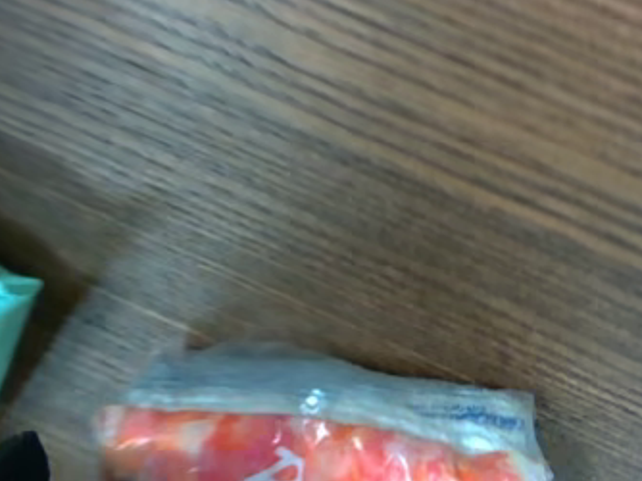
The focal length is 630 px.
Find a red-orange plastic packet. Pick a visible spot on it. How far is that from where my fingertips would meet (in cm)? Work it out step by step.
Where the fingertips would meet: at (344, 469), depth ≈ 9.5 cm
Red-orange plastic packet: at (310, 474), depth ≈ 9.8 cm
Ahead = object depth - fingertip depth = 9.8 - 9.5 = 0.3 cm
Right of the fingertips ≈ -0.5 cm
Down from the fingertips ≈ 0.2 cm
Distance = sqrt(ahead^2 + right^2 + down^2) = sqrt(0.3^2 + (-0.5)^2 + 0.2^2) = 0.6 cm
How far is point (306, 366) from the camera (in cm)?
11.8
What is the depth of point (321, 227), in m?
0.122
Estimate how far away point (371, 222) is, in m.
0.121
